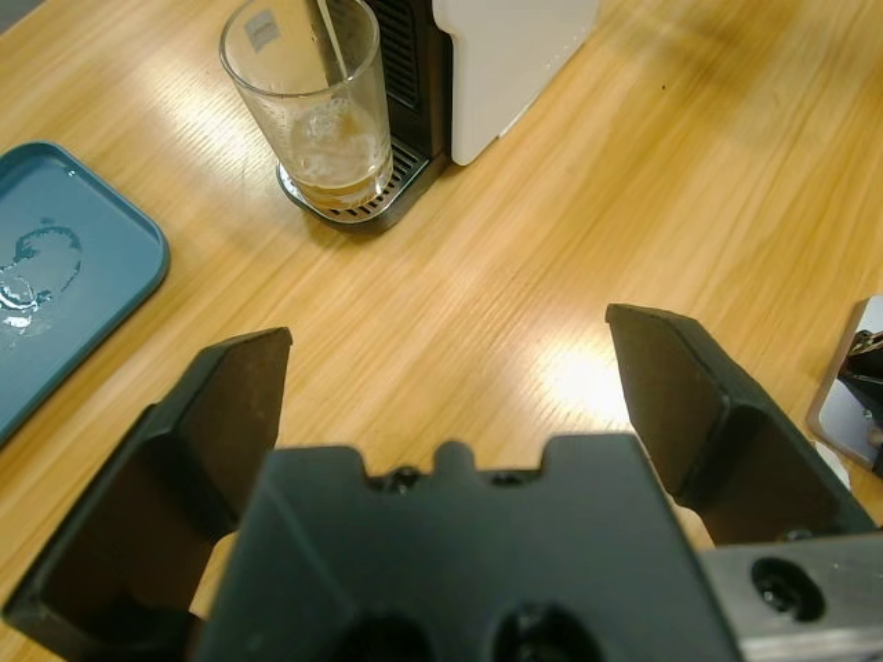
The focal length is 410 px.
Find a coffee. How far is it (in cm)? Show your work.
Pixel: (334, 173)
Edges: (295, 153), (391, 153)
Apparent span = 391 - 295 = 96 px
True span ~ 5.4 cm
Depth = focal length * true span / apparent span = 410 * 5.4 / 96 = 23.1 cm
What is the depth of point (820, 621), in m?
0.042
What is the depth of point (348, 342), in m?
0.257
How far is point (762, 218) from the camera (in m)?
0.288
